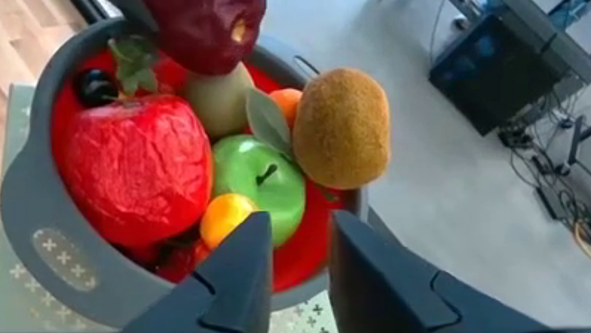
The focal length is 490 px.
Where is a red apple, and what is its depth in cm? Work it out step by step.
Location: (135, 165)
Edges: (120, 101), (154, 244)
Span in the image = √((154 − 120)² + (244 − 101)²) = 147 px
Real span ≈ 7.1 cm
Distance = focal length × real span ÷ span in the image = 490 × 7.1 ÷ 147 = 23.7 cm
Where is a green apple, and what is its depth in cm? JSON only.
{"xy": [263, 180], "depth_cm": 28.7}
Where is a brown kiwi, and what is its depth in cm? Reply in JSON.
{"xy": [343, 130], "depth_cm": 27.3}
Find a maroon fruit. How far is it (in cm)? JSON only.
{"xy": [195, 0], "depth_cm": 24.2}
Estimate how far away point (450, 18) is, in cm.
320.4
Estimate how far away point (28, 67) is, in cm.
50.7
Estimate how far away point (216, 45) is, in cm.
25.0
